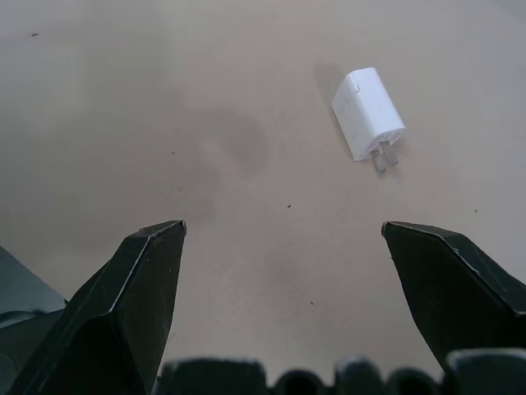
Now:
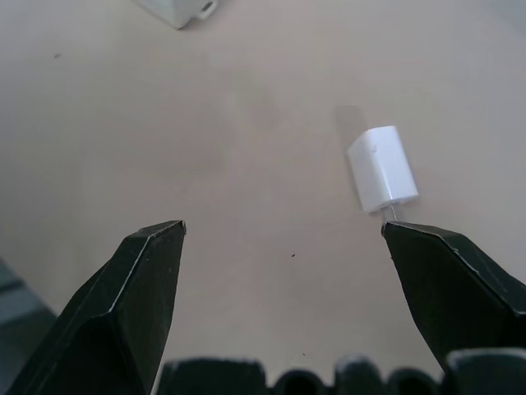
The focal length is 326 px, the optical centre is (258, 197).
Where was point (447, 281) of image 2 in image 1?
on the gripper
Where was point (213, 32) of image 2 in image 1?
out of view
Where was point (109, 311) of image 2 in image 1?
on the gripper
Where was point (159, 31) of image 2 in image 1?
out of view
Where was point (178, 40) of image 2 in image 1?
out of view
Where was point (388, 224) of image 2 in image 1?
on the gripper
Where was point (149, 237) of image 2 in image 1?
on the gripper
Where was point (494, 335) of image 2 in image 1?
on the gripper
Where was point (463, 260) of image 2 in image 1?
on the gripper
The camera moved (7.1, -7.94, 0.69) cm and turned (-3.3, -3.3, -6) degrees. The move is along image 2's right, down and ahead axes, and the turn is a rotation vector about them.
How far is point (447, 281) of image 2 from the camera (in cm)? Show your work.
Match in image 1: it moves with the camera, so can't triangulate
Estimated depth: about 7.2 cm
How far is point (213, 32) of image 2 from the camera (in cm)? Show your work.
Match in image 1: out of view, so can't triangulate
Estimated depth: about 23.4 cm
